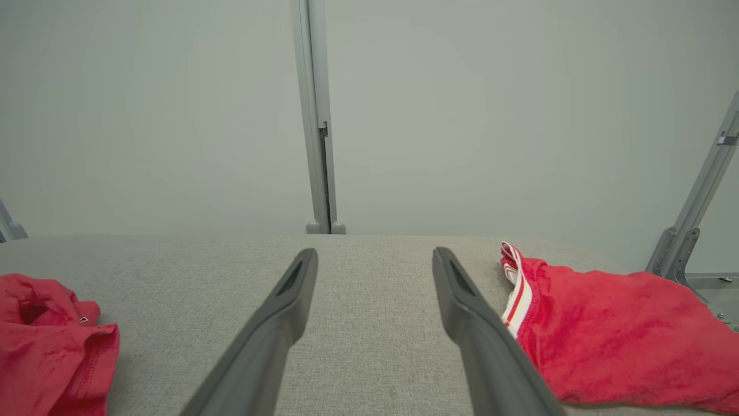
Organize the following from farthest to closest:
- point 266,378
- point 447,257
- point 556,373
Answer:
point 556,373 → point 447,257 → point 266,378

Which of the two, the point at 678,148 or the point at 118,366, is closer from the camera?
the point at 118,366

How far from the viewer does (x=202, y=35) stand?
631 mm

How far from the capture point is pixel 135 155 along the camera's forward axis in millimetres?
757

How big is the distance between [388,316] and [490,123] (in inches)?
23.47

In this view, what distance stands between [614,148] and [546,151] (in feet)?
0.56

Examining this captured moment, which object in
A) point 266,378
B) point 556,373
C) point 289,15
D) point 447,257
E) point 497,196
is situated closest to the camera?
point 266,378

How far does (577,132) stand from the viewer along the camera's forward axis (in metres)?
0.68

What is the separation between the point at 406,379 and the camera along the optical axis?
0.22 m

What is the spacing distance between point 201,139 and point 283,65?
28.9 cm

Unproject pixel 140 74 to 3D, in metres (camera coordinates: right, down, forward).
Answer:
(-0.552, -0.383, 0.670)

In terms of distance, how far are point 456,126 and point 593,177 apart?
39.1cm

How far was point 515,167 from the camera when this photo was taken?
724 millimetres

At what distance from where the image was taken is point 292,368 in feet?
0.75

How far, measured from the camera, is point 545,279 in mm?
300

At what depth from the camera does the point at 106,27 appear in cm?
62.6

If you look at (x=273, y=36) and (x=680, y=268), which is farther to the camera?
(x=680, y=268)

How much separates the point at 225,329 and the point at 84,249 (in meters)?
0.35

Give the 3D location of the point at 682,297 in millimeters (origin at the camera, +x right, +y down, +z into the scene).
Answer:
(335, 70, 285)

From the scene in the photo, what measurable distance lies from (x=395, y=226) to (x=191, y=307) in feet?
1.93

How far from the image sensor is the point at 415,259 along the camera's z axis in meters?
0.39

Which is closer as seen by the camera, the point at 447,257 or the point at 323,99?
the point at 447,257

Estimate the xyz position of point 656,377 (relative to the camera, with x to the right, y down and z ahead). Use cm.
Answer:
(21.6, 10.9, 20.1)
